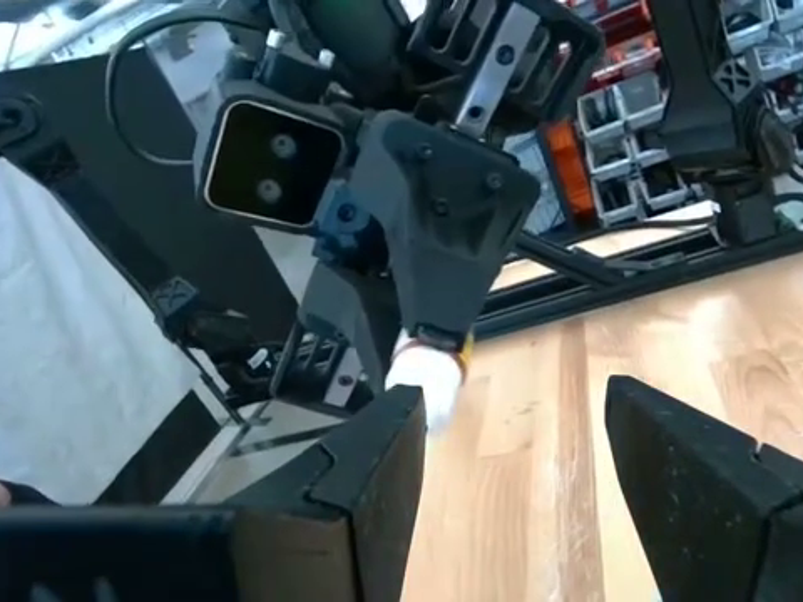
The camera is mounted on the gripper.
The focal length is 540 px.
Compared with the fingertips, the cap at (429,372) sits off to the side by 2.0cm left.
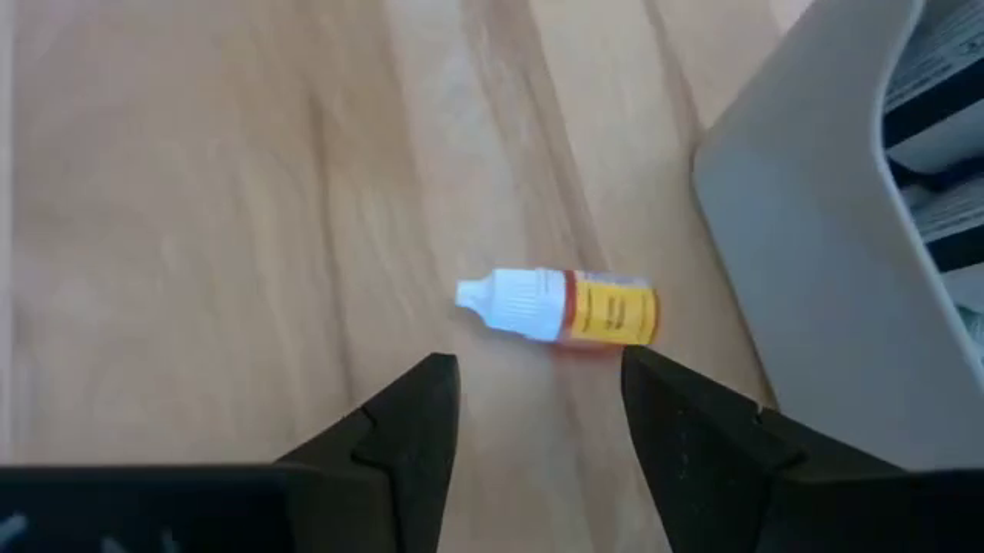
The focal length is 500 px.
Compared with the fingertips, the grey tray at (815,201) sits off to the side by 5.7cm right.
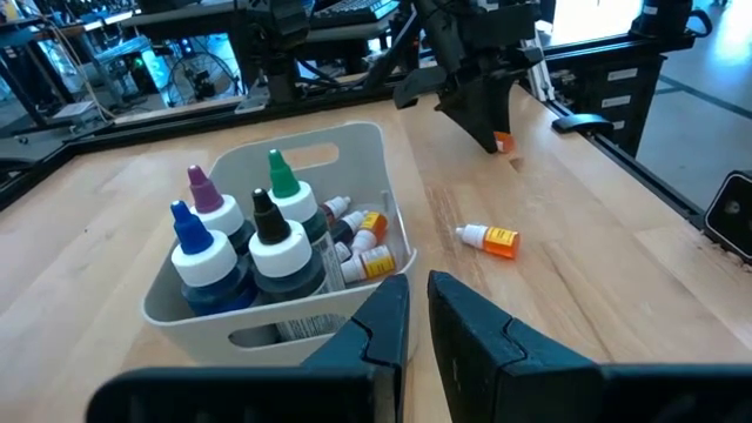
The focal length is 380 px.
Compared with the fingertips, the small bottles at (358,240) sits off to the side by 2.6cm left.
